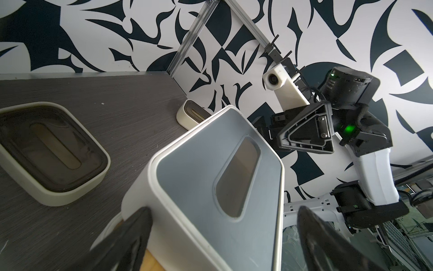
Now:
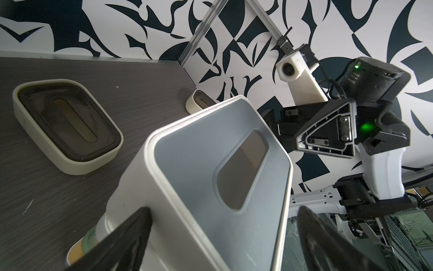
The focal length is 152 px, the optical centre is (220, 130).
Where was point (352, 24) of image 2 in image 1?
[336, 30]
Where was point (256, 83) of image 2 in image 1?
[247, 90]
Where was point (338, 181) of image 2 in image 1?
[335, 188]
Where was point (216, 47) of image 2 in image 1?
[205, 56]
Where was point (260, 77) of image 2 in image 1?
[250, 84]
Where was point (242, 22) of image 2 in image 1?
[229, 30]
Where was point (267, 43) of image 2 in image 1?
[255, 51]
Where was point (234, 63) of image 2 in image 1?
[223, 71]
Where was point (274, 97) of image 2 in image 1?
[265, 103]
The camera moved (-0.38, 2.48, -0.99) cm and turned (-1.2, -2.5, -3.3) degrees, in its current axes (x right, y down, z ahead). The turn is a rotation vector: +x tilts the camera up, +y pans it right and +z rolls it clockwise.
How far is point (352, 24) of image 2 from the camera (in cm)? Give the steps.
Match in image 1: (336, 30)
Lens distortion: small, but non-square pixels can throw off triangulation
Depth by eye ≈ 54.5 cm
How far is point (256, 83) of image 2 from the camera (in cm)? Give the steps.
Match in image 1: (247, 90)
Lens distortion: small
With the camera's turn undone = (247, 90) rotated by (1.2, 2.5, 3.3) degrees = (256, 88)
Disparity in y = 88 − 83 = 5 px, too small to triangulate
Depth by eye ≈ 76.1 cm
